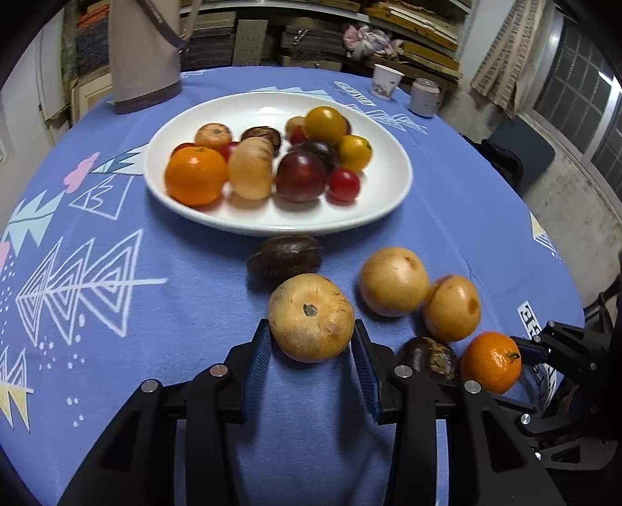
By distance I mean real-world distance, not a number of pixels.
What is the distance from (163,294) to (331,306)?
0.107 metres

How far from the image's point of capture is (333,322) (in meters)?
0.105

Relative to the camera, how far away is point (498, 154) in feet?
2.576

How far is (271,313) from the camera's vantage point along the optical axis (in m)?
0.114

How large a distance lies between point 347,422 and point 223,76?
2.141 feet

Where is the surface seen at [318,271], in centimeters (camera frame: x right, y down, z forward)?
(0.4, 0.4, 16.3)

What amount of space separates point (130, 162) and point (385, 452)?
0.355 meters

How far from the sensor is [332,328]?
0.341 ft

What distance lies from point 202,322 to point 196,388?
0.068 m

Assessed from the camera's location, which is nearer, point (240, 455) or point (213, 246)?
point (240, 455)

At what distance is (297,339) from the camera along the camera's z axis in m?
0.103

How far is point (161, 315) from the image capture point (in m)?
0.125

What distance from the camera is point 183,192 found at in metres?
0.139

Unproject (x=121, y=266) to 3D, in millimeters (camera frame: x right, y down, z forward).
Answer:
(-140, 1, 135)

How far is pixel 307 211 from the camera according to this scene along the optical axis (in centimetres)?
18.2

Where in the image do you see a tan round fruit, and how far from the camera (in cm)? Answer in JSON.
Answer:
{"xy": [311, 317], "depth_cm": 10.5}

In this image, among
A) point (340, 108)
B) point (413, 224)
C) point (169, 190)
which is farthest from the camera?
point (340, 108)

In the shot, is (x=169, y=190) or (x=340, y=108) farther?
(x=340, y=108)
